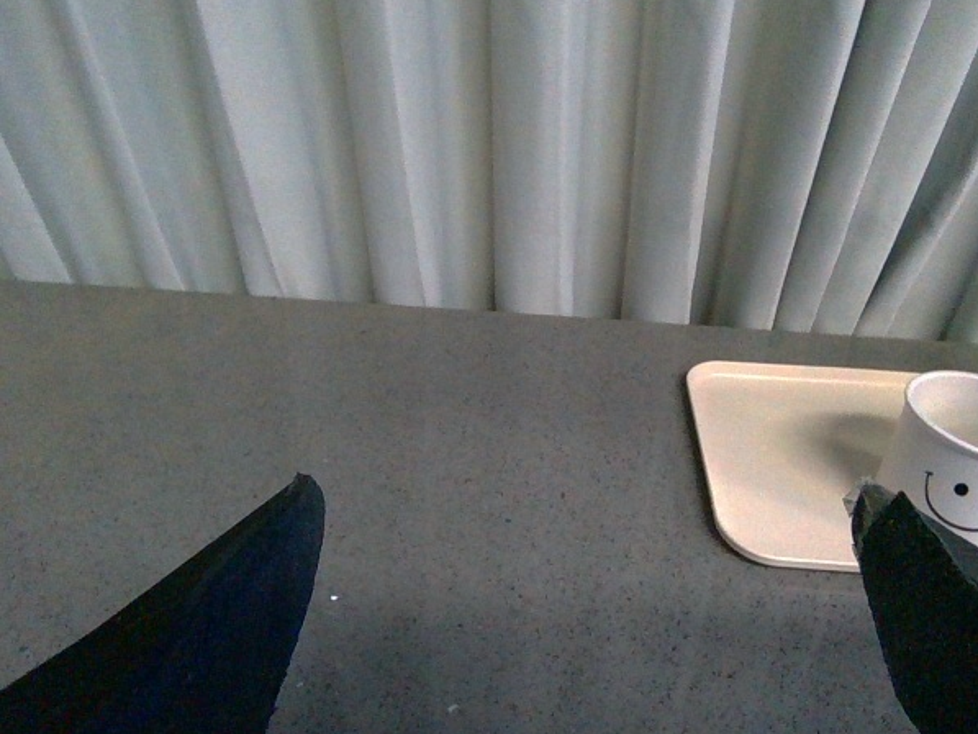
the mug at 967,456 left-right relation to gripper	Right
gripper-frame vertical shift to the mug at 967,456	149 millimetres down
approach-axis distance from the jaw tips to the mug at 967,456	201 millimetres
